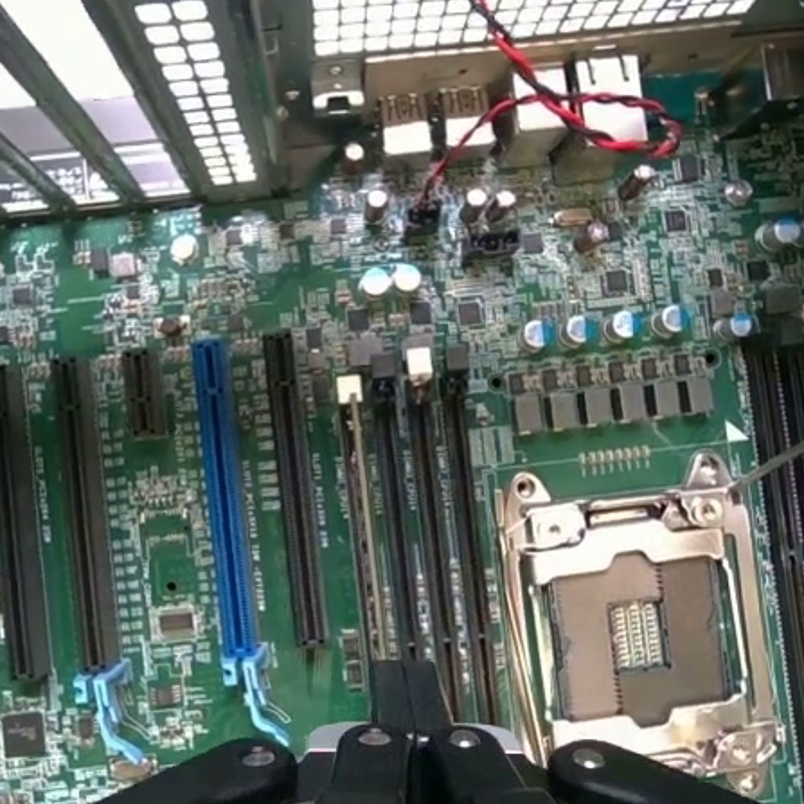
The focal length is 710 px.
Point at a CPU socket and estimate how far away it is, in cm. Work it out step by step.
Position in the image: (634, 592)
Edge pixels: (513, 647), (763, 620)
Size in pixels = √((763 − 513)² + (647 − 620)²) = 251 px
Physical size ≈ 7.7 cm
Distance = focal length × physical size ÷ size in pixels = 710 × 7.7 ÷ 251 = 21.8 cm
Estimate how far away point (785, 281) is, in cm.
21.8
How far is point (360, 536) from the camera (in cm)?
21.0
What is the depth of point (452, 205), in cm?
21.6
